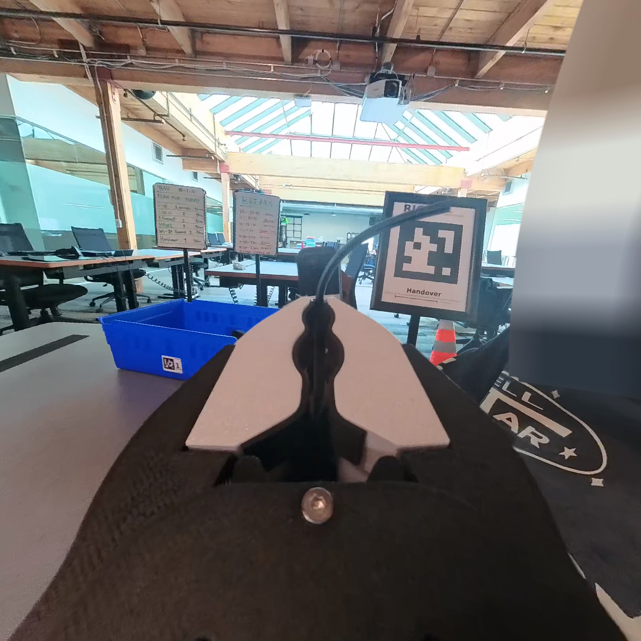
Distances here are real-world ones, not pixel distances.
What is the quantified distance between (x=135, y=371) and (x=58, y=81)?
5554 millimetres

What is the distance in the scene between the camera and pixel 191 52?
133.00 inches

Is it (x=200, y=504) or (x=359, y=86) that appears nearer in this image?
(x=200, y=504)

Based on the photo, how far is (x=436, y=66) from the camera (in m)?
3.370

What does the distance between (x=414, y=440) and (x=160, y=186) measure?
68.67 inches

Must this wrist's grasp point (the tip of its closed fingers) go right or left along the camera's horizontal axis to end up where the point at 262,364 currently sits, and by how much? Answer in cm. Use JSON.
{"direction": "left", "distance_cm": 1.8}

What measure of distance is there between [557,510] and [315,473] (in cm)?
17.9

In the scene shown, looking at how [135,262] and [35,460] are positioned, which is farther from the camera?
[135,262]

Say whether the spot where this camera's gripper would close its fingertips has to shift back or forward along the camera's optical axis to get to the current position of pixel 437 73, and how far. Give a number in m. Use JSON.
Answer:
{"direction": "forward", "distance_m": 3.265}

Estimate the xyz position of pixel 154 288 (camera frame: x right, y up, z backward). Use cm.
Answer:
(-283.2, 53.7, -457.6)

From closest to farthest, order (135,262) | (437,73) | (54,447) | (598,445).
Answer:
(598,445), (54,447), (135,262), (437,73)

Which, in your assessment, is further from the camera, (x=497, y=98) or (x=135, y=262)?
(x=497, y=98)

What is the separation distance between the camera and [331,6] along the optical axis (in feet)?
9.433

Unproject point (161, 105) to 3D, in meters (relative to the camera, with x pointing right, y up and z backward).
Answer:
(-2.650, 3.587, -4.490)

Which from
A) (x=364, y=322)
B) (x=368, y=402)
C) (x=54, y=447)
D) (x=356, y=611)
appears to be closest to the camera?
(x=356, y=611)

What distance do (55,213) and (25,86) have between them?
65.40 inches

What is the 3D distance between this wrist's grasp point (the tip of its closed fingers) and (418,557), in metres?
0.112

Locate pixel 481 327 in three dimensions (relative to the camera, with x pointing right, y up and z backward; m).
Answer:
(1.536, -0.062, -2.570)

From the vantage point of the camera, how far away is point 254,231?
1.513 m

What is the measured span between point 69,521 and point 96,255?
2888mm

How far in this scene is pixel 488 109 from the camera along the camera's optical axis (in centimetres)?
361.0

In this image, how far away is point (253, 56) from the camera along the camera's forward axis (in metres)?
3.467

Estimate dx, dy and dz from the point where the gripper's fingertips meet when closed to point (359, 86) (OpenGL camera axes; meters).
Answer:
(0.505, 3.021, -3.347)

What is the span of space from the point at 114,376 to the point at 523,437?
0.613 metres

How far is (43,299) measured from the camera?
7.195 feet

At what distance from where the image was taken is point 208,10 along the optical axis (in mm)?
3061

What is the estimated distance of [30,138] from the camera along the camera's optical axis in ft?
12.997
